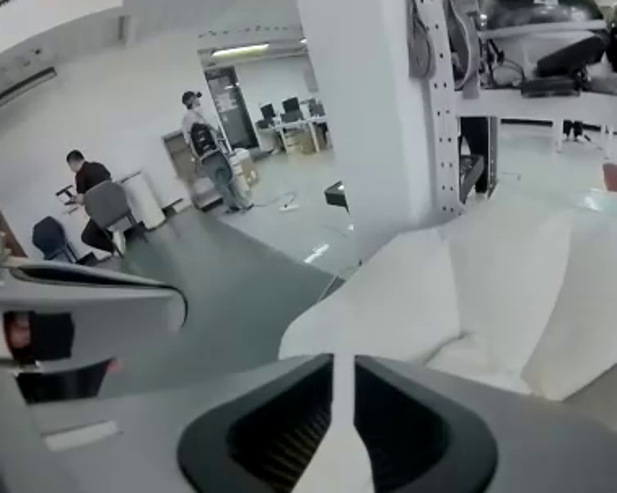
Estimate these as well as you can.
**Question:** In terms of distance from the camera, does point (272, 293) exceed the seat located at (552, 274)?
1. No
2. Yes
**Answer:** 2

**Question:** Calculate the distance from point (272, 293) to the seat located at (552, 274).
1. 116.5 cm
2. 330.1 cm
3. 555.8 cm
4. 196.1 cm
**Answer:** 1

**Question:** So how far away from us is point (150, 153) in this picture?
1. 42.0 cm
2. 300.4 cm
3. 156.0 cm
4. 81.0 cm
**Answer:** 2

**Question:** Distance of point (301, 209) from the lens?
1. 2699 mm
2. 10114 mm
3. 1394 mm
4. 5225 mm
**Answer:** 1

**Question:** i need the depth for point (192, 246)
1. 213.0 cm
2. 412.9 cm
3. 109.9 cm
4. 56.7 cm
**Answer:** 1

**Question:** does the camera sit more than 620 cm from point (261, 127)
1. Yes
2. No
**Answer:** 2

